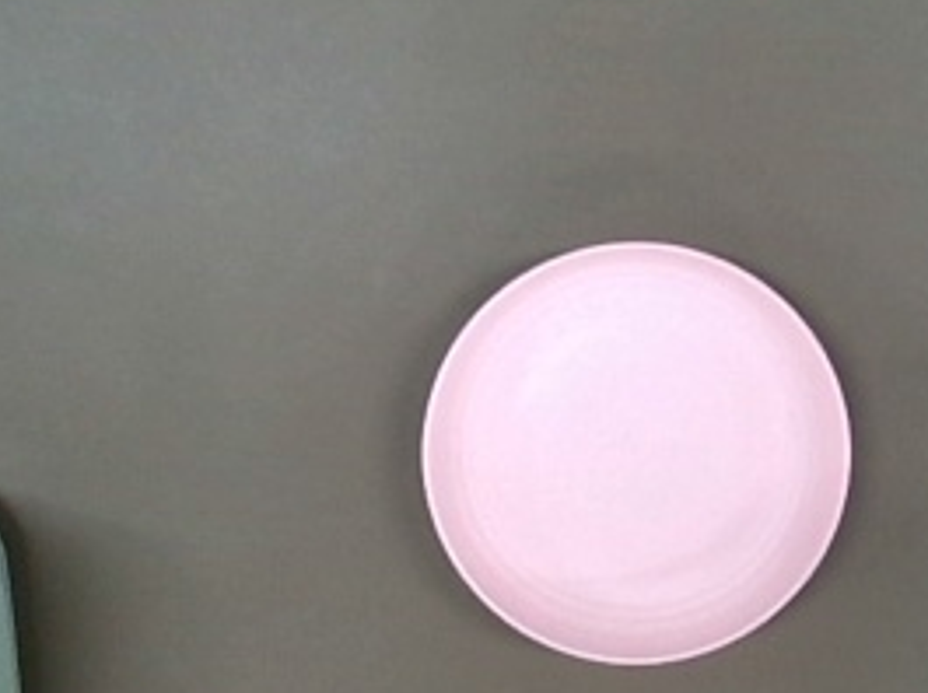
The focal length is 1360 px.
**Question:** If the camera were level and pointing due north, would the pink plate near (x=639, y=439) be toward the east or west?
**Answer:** East.

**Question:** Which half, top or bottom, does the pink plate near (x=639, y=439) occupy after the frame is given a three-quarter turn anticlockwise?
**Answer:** Bottom.

